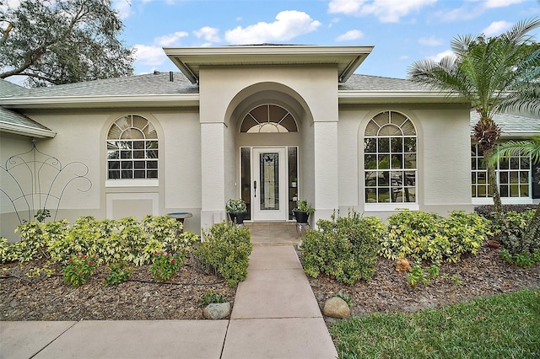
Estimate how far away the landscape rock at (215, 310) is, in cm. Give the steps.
Opposite edges: (202, 312), (230, 310)
Real size ≈ 38.4 cm
Size in pixels = √((230 − 202)² + (312 − 310)²) = 28 px
Focal length ≈ 280 px
Distance from the camera = focal length × real size ÷ size in pixels = 280 × 38.4 ÷ 28 = 384.0 cm
